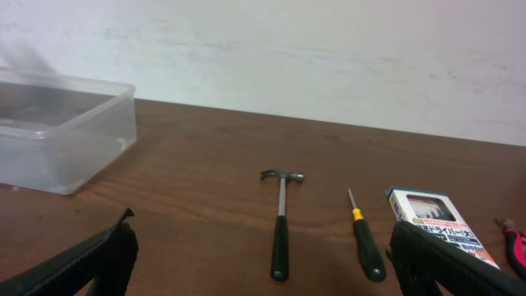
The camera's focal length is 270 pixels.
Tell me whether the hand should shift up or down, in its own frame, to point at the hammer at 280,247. You'd move down.
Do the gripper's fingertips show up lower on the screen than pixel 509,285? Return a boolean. False.
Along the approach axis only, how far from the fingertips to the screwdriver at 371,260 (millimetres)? Around 135mm to go.
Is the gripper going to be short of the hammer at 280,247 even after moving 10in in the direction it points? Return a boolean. false
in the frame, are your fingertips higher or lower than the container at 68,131 The fingertips are lower in the frame.
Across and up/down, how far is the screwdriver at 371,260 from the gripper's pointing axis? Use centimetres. The gripper should go 11.7cm right and 15.5cm down.
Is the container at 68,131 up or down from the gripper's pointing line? You'd move down.
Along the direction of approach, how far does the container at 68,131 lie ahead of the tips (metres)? Around 0.219m to go.
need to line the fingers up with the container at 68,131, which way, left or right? left
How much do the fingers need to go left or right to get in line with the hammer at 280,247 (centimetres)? That's 2.1cm right.
